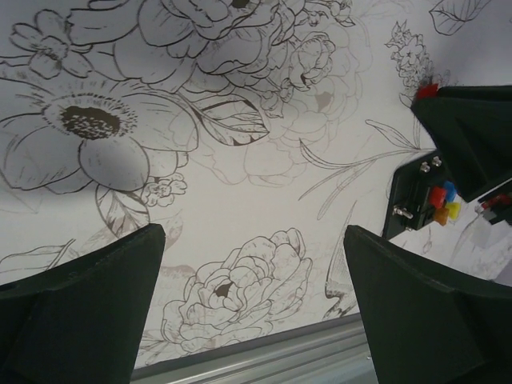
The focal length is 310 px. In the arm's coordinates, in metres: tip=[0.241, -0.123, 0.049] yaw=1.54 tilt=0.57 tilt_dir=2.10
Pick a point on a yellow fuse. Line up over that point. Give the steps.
Yellow fuse: at (454, 207)
Going straight down, the gripper lands at: (207, 185)
Error right in the picture: about 0.232 m
Error up in the picture: about -0.079 m
Picture right, in the arm's axes = (cos(yaw), sin(yaw)) = (cos(1.54), sin(1.54)) = (0.031, 1.000)
Picture up, in the arm's axes = (-sin(yaw), cos(yaw)) = (-1.000, 0.031)
Move = error right * picture right + error up * picture up = 0.232 * (0.031, 1.000) + (-0.079) * (-1.000, 0.031) = (0.086, 0.230) m
Target = tip + move = (0.241, -0.123) + (0.086, 0.230) = (0.327, 0.107) m
Length of the move = sqrt(0.086^2 + 0.230^2) = 0.246 m
Already lined up (within 0.02 m)? 0.246 >= 0.02, so no
